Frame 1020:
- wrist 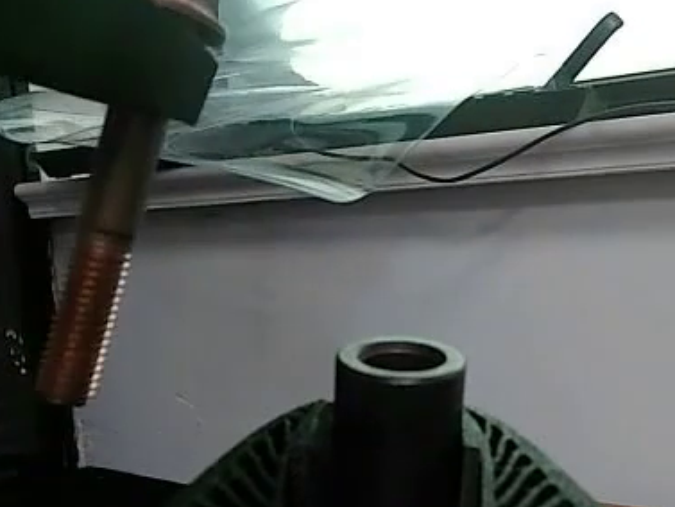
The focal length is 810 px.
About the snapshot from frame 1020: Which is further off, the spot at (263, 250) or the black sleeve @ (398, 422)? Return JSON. {"result": "spot at (263, 250)"}
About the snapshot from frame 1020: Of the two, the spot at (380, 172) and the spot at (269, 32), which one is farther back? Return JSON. {"result": "spot at (269, 32)"}
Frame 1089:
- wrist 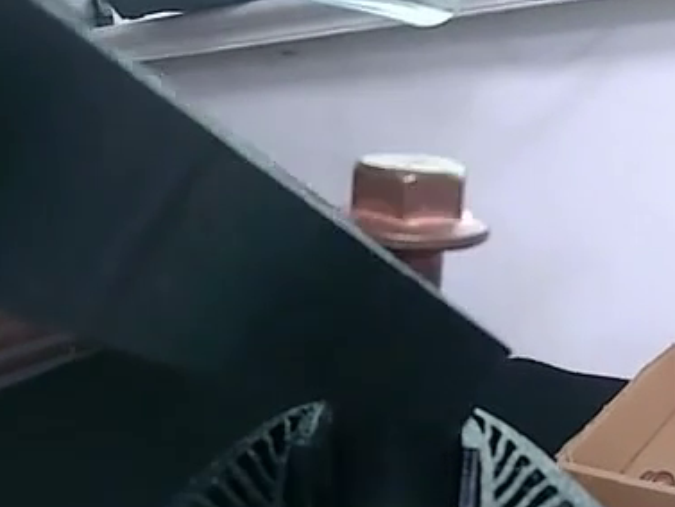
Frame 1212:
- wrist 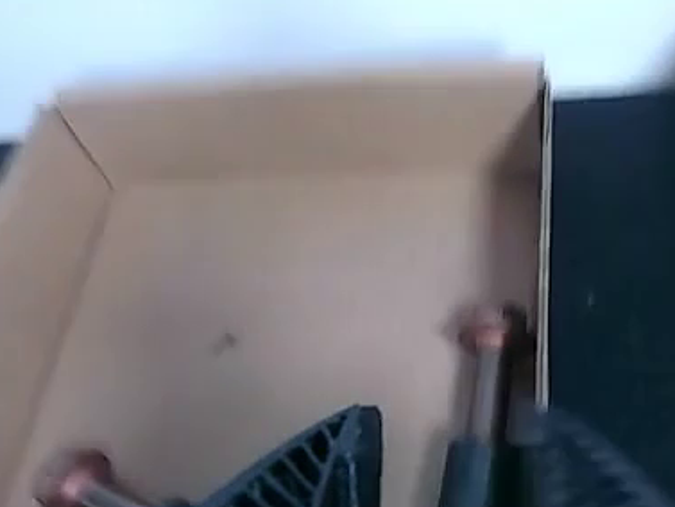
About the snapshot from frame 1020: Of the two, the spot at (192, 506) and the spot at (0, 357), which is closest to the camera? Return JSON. {"result": "spot at (192, 506)"}
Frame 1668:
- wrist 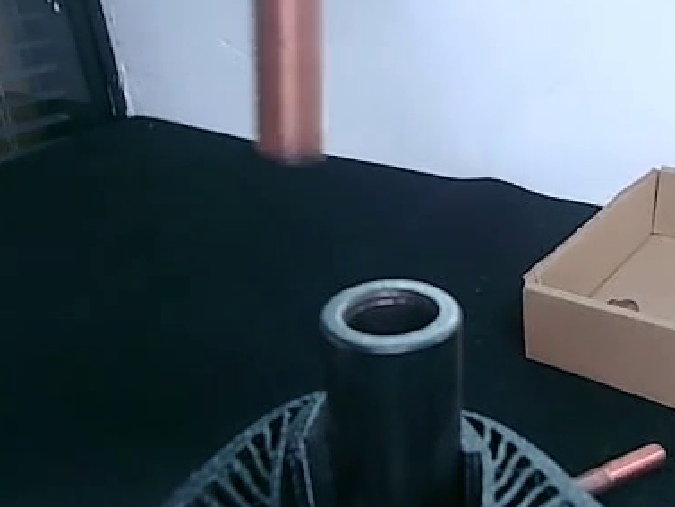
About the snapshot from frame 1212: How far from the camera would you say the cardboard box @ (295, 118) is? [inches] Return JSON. {"result_in": 9.7}
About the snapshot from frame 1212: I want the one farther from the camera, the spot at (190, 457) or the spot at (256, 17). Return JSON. {"result": "spot at (256, 17)"}
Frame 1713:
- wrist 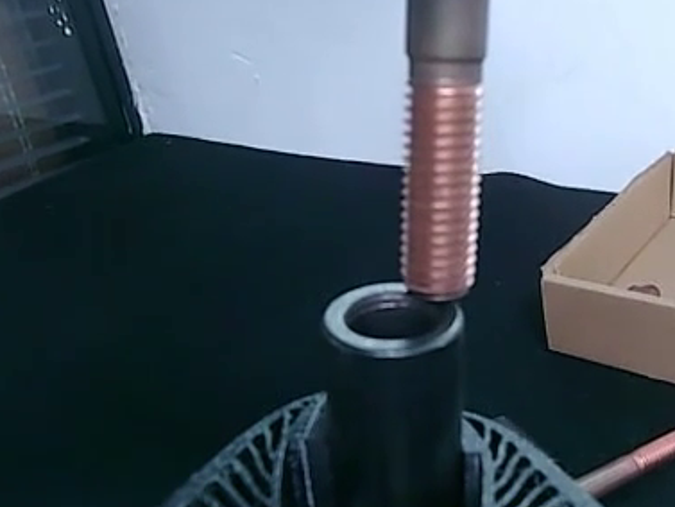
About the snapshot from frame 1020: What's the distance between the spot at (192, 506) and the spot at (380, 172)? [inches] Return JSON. {"result_in": 18.2}
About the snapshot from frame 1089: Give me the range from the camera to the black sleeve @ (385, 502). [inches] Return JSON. {"result_in": 4.6}
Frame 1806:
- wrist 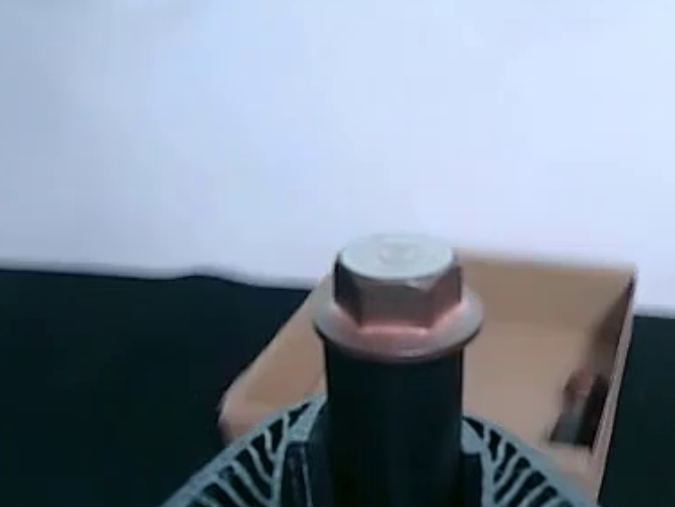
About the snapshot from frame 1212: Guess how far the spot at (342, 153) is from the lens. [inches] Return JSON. {"result_in": 10.0}
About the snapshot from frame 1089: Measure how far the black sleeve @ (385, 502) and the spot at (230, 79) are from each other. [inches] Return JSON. {"result_in": 23.5}
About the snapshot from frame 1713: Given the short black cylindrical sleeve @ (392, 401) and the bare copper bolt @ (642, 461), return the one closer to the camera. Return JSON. {"result": "short black cylindrical sleeve"}
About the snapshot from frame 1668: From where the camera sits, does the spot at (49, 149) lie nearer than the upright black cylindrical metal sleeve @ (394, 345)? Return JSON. {"result": false}
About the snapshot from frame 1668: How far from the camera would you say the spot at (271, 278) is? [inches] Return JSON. {"result_in": 19.1}
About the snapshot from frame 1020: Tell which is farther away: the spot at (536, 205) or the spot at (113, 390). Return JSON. {"result": "spot at (113, 390)"}
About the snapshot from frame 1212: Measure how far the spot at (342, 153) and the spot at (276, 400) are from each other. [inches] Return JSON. {"result_in": 3.1}
